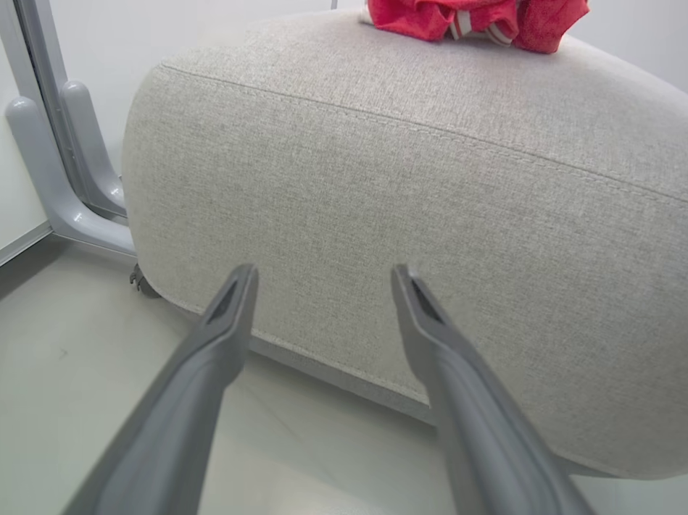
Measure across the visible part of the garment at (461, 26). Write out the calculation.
Real span ≈ 15.7 cm
Edge pixels: (375, 26), (570, 26)
Span in pixels = 570 - 375 = 195 px
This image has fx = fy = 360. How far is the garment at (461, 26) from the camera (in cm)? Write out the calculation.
Depth = focal length * real span / span in pixels = 360 * 15.7 / 195 = 29.0 cm
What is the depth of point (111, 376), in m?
0.41
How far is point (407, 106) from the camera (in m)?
0.22
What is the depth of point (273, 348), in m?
0.36
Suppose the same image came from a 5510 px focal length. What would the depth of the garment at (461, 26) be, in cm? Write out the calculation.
Depth = focal length * real span / span in pixels = 5510 * 15.7 / 195 = 443.6 cm
